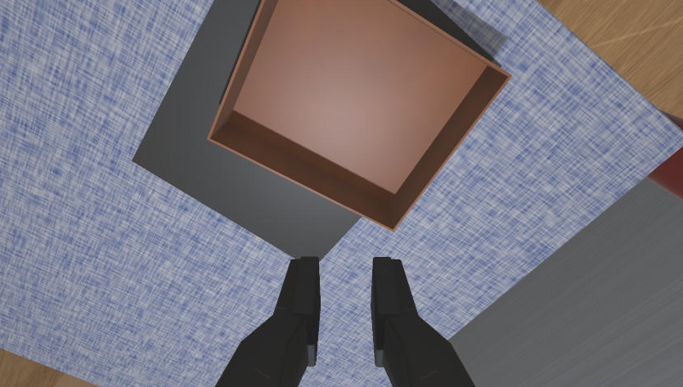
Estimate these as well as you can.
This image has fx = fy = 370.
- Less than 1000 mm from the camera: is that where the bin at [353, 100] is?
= yes
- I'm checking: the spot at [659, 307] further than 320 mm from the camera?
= yes
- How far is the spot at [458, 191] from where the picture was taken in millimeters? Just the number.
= 450
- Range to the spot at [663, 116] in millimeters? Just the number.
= 398
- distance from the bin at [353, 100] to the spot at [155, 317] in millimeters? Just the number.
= 457
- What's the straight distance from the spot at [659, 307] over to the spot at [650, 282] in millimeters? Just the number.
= 39
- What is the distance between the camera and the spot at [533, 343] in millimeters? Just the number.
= 639
